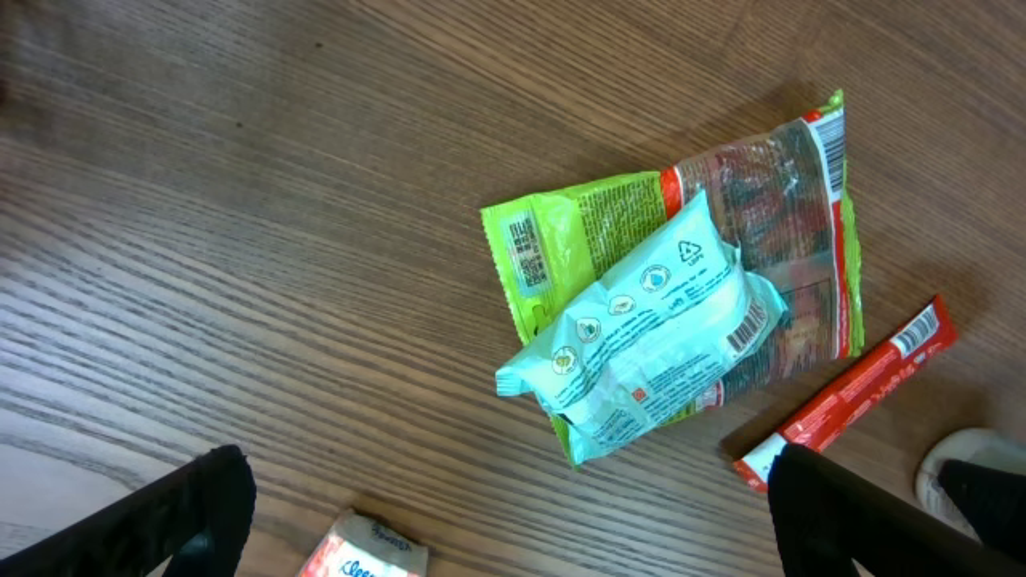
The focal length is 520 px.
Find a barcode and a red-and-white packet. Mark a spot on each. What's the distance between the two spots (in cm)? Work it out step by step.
Barcode: pixel (920, 329), depth ≈ 29.3 cm
Red-and-white packet: pixel (853, 393), depth ≈ 29.0 cm
Offset across the image ≈ 5.4 cm
Depth offset = 29.3 - 29.0 = 0.3 cm
Distance = √(offset across the image² + depth offset²) = √(5.4² + 0.3²) = 5.4 cm
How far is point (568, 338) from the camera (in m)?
0.226
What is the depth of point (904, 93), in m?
0.261
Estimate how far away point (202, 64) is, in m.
0.204
